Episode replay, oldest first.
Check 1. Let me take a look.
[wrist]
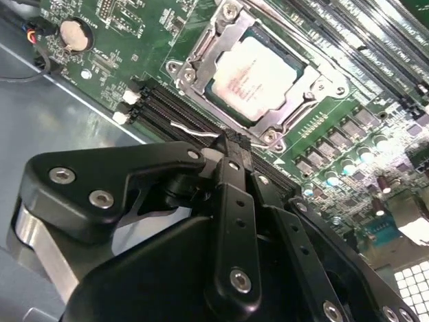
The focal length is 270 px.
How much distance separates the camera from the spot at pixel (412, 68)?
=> It's roughly 150mm from the lens.
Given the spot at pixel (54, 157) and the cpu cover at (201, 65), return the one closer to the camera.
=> The spot at pixel (54, 157) is in front.
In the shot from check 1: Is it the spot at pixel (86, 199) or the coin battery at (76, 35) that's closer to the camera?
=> The spot at pixel (86, 199) is closer to the camera.
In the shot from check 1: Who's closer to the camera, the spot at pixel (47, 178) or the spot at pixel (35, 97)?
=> The spot at pixel (47, 178) is closest.
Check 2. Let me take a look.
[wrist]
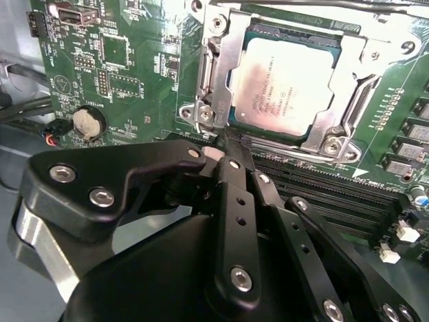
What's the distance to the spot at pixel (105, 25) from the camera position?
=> It's about 144mm away.
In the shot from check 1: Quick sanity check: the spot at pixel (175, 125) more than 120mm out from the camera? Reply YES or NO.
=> YES
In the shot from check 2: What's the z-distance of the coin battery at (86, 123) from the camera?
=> The depth is 176mm.
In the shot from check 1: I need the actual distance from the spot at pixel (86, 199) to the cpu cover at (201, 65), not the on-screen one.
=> About 129mm apart.
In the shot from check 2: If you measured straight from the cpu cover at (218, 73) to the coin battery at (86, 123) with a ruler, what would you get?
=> Looks like 96mm.
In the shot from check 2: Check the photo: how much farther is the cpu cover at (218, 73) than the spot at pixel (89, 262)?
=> 72mm more distance.
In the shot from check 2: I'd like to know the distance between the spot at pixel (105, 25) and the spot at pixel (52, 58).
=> About 46mm.
